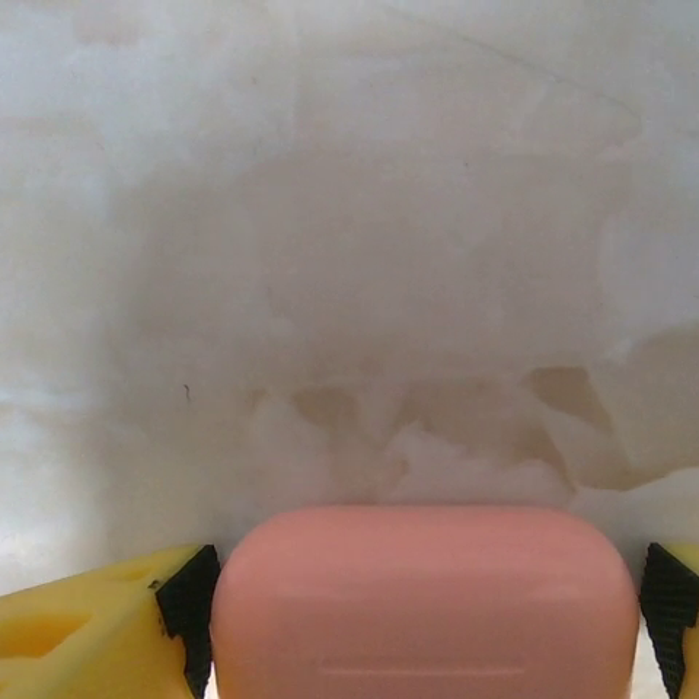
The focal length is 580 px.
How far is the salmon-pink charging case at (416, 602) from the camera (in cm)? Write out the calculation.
True span: about 5.7 cm
Edges: (214, 602), (637, 602)
Apparent span = 637 - 214 = 423 px
Depth = focal length * true span / apparent span = 580 * 5.7 / 423 = 7.8 cm
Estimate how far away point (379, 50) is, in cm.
7.8
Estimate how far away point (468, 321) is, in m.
0.085
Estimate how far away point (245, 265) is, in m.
0.084
